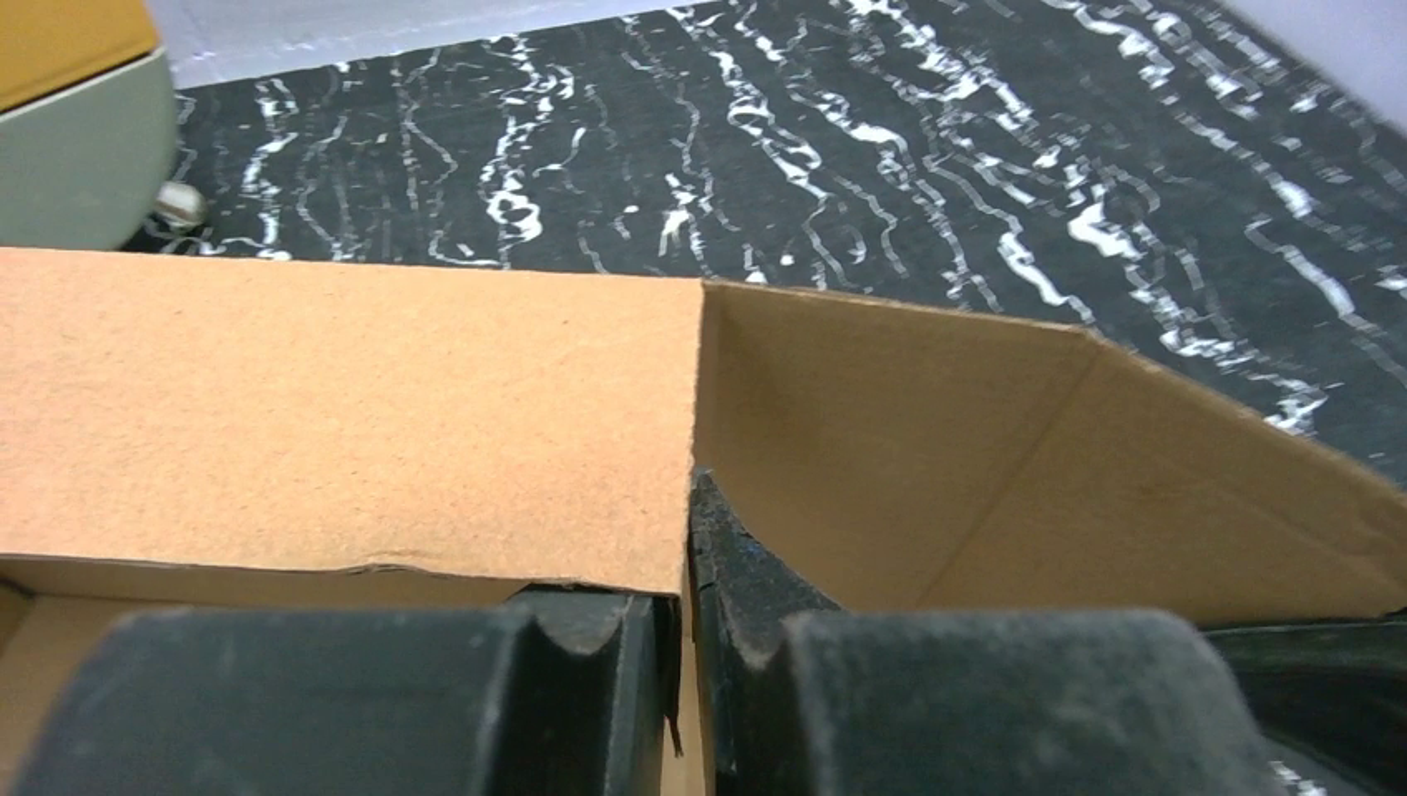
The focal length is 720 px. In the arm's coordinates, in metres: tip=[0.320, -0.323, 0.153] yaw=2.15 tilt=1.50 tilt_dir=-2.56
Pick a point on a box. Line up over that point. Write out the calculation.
Box: at (306, 435)
Spot straight below the gripper: (679, 489)
Error right in the picture ≈ -0.053 m
Error up in the picture ≈ -0.018 m (as if seen from straight overhead; perspective puts the point's pixel above the landing spot)
Picture right, in the arm's axes = (cos(yaw), sin(yaw)) = (cos(2.15), sin(2.15)) = (-0.547, 0.837)
Picture up, in the arm's axes = (-sin(yaw), cos(yaw)) = (-0.837, -0.547)
Move = error right × picture right + error up × picture up = -0.053 × (-0.547, 0.837) + (-0.018) × (-0.837, -0.547) = (0.044, -0.035) m
Target = tip + move = (0.320, -0.323) + (0.044, -0.035) = (0.364, -0.358) m
Distance to move = √(0.044² + (-0.035)²) = 0.056 m
Lined up before the move (within 0.02 m)? 0.056 ≥ 0.02, so no
